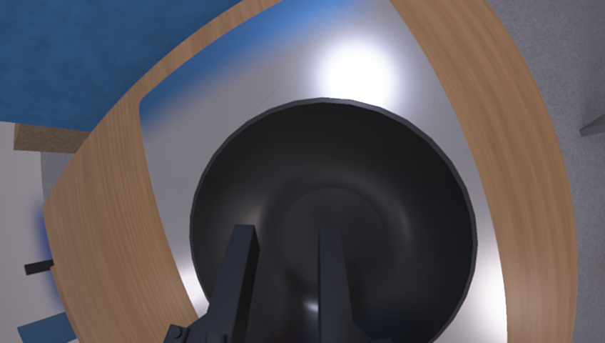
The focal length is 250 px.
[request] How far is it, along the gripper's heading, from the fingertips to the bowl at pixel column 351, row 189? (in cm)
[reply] 5.8
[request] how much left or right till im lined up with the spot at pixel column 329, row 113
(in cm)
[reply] right: 2.1
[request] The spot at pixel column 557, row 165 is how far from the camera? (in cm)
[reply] 12.4
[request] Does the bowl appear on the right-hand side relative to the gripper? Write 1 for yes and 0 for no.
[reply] 1
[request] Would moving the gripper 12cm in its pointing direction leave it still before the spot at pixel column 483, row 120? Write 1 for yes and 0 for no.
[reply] 0
